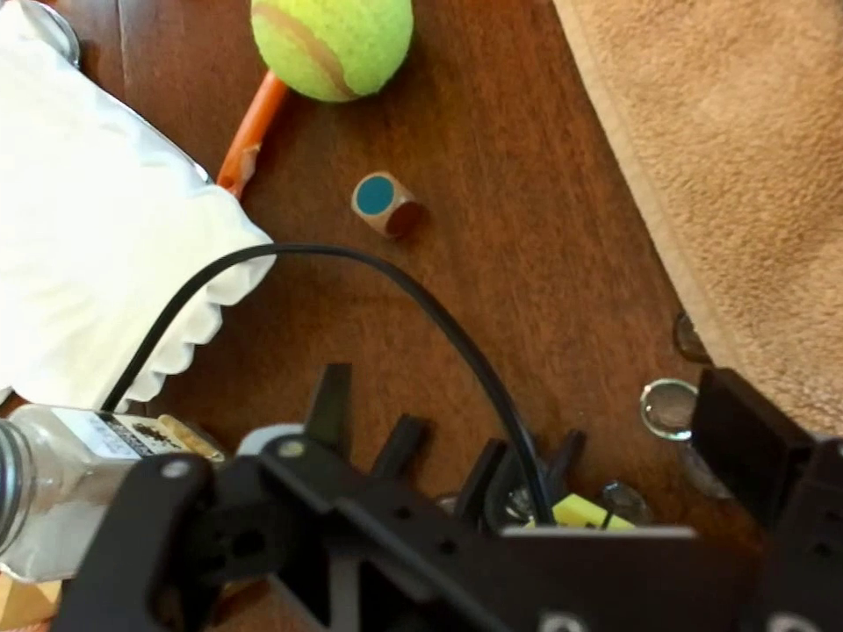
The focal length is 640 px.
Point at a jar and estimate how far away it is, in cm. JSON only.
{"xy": [2, 484], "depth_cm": 17.0}
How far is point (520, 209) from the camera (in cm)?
23.9
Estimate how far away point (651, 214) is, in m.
0.212
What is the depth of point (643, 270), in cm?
21.6
